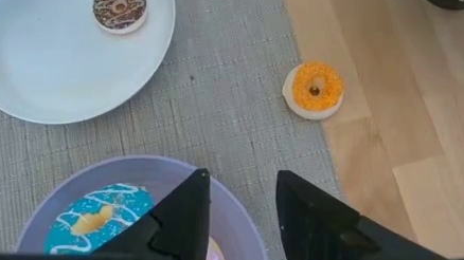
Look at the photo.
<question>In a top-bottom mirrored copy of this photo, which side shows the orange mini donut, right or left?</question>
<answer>right</answer>
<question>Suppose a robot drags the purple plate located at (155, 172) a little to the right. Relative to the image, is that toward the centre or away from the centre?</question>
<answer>toward the centre</answer>
